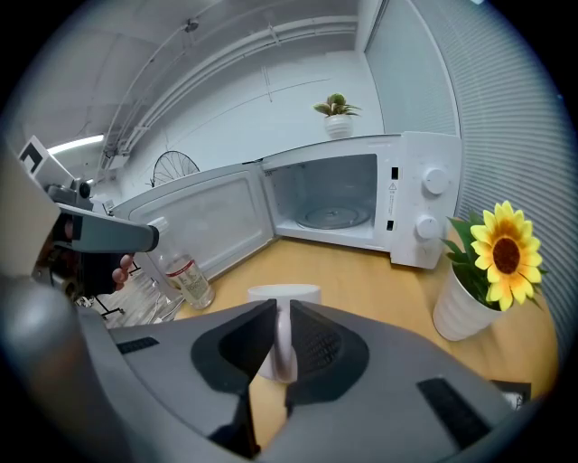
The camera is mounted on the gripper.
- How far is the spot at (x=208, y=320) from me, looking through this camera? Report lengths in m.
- Roughly 0.062 m.
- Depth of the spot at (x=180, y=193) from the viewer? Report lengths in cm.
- Roughly 23.4 cm.
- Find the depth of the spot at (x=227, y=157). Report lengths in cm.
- Roughly 202.9 cm.
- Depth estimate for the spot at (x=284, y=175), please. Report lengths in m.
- Roughly 0.452 m.
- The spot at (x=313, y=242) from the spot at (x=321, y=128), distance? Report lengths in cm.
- Roughly 186.0 cm.
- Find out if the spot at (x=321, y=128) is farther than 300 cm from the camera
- No.
